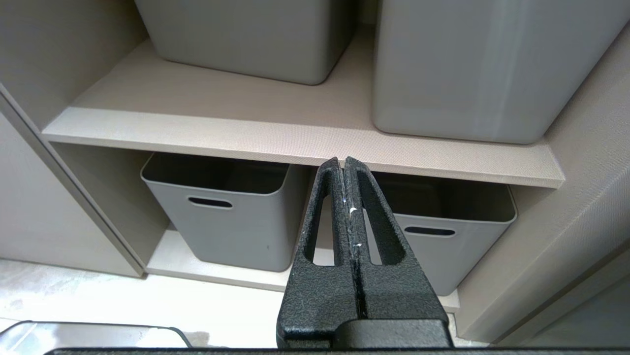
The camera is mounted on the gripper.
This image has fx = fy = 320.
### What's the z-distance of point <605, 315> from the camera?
Maybe 44.8 centimeters.

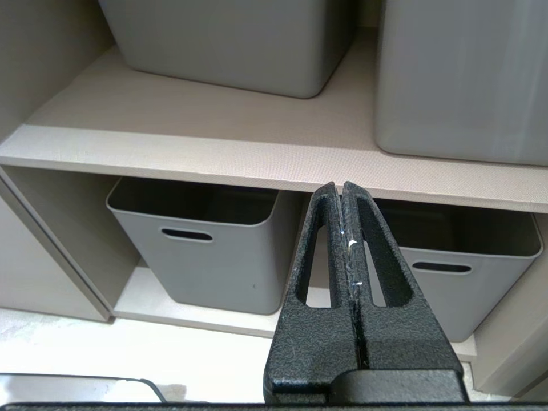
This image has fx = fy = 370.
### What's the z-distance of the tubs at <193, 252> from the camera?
Maybe 58.2 centimeters.

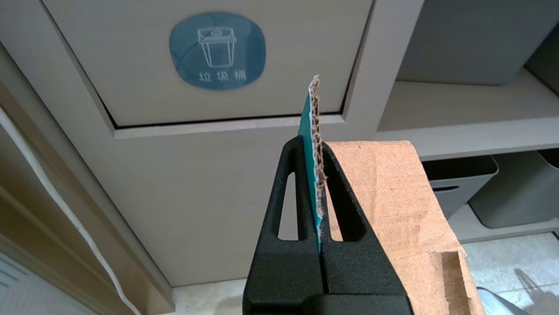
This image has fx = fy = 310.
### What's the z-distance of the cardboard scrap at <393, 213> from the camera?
Maybe 14.3 centimeters.

